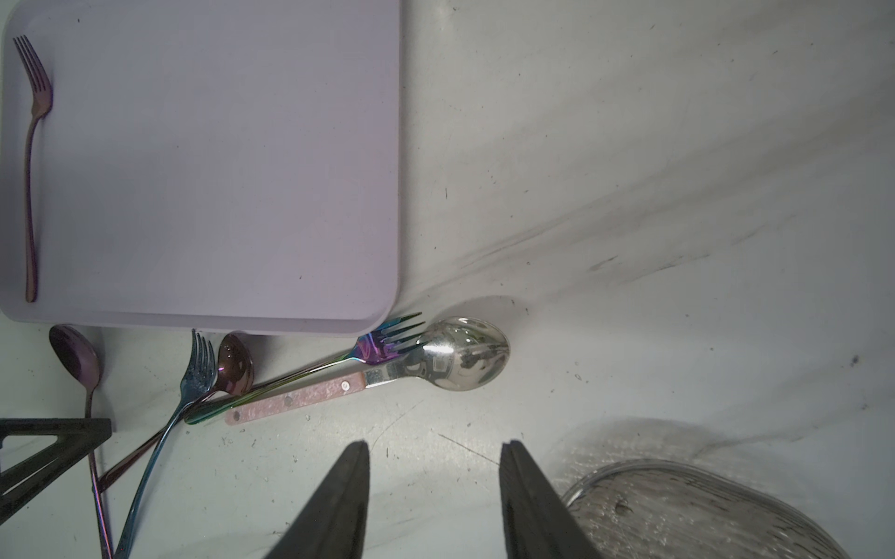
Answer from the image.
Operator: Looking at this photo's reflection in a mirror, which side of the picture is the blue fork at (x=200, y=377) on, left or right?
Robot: Right
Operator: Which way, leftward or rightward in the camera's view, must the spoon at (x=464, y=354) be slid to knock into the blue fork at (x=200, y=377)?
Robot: Leftward
